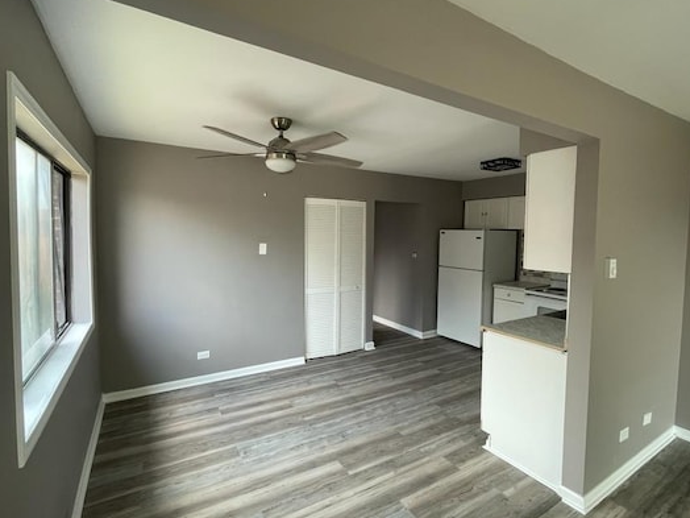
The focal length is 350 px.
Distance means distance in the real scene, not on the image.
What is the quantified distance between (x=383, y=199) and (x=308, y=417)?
2885mm

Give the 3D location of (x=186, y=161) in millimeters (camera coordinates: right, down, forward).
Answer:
(-1555, -959, 3373)

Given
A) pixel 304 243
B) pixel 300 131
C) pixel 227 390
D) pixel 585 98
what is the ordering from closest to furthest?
pixel 585 98
pixel 300 131
pixel 227 390
pixel 304 243

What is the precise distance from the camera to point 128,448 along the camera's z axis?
253cm

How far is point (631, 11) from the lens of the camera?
1.29 m

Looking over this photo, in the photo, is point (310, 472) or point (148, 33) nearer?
point (148, 33)

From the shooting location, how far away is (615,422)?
85.3 inches

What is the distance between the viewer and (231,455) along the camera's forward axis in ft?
8.15

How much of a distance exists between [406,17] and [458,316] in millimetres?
4331

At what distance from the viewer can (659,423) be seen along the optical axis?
257 centimetres

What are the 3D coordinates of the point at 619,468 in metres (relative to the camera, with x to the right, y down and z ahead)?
(1.77, 1.35, 2.25)

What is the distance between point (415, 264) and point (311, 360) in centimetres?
214

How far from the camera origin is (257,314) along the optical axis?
3851 mm

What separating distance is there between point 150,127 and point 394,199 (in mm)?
3014

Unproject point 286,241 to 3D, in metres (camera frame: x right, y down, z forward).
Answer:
(-0.67, -0.20, 3.95)

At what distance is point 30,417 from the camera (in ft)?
4.19

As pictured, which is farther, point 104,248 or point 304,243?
point 304,243

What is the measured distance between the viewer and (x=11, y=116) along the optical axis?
1.02 m

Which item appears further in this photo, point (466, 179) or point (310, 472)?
point (466, 179)

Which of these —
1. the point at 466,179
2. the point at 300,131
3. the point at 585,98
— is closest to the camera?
the point at 585,98

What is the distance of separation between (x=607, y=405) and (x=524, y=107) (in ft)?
6.00

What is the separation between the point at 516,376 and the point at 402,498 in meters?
1.08

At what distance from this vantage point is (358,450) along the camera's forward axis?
8.34ft
